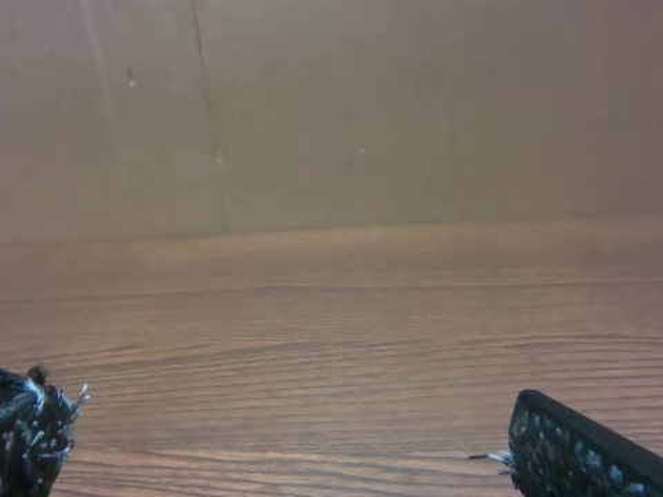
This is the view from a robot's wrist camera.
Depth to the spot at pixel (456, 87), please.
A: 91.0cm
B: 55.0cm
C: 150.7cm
B: 55.0cm
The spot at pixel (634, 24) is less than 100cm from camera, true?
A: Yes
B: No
A: Yes
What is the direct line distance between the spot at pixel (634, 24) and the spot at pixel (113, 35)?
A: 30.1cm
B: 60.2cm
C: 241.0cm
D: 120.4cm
B: 60.2cm
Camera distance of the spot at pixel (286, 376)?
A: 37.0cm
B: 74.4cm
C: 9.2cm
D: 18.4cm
A: 37.0cm
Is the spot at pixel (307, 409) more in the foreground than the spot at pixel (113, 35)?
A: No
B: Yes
B: Yes
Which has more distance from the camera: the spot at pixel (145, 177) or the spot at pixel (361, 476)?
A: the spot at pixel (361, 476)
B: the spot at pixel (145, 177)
B: the spot at pixel (145, 177)
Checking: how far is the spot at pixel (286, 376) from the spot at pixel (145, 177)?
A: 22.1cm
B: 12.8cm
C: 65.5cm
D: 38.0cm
D: 38.0cm
